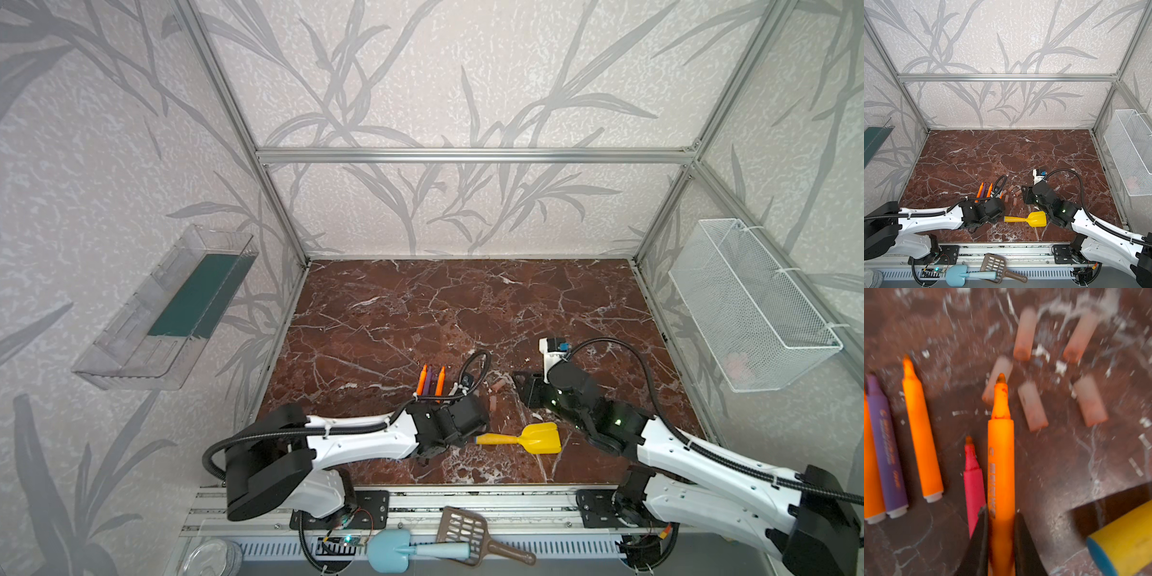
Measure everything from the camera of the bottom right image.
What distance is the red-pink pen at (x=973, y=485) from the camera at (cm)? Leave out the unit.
12.5
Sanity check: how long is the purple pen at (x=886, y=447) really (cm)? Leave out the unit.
11.7
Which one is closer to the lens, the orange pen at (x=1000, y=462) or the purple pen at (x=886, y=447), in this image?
orange pen
